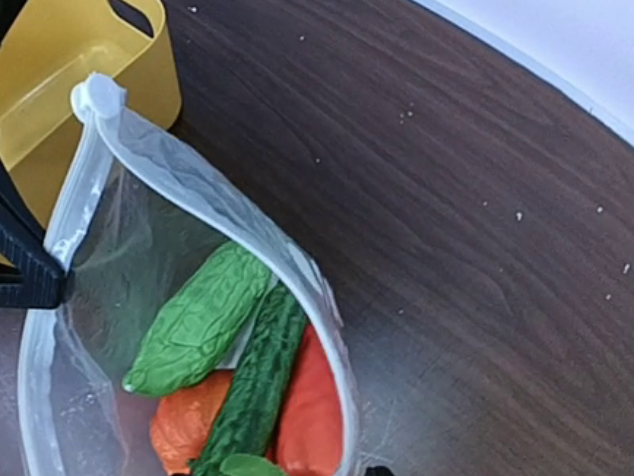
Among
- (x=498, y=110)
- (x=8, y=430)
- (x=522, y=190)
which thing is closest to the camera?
(x=8, y=430)

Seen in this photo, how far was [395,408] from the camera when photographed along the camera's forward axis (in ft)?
1.128

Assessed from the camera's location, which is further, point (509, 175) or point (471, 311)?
point (509, 175)

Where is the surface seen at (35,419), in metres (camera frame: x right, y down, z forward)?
(-0.102, 0.068, 0.153)

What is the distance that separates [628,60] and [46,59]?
0.606 metres

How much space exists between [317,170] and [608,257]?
0.886ft

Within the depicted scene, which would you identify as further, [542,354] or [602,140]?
[602,140]

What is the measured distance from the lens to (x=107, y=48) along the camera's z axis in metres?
0.479

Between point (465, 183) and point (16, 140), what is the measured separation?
44.2 centimetres

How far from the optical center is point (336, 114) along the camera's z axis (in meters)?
0.447

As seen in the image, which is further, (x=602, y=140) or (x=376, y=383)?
(x=602, y=140)

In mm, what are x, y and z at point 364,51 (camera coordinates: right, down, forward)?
(50, -189, 479)

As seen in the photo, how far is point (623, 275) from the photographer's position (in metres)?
0.379

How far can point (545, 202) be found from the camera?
1.339ft

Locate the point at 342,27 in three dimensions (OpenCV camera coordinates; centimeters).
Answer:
(3.0, -22.4, 49.6)

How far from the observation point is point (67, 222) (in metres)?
0.154

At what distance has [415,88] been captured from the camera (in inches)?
18.08

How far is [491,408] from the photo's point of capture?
1.118 feet

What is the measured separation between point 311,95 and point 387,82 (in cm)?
7.6

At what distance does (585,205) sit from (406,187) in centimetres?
16.9

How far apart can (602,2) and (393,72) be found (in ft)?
0.732

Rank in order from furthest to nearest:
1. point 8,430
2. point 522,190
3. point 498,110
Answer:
point 498,110
point 522,190
point 8,430

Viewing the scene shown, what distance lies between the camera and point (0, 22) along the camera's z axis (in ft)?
0.475
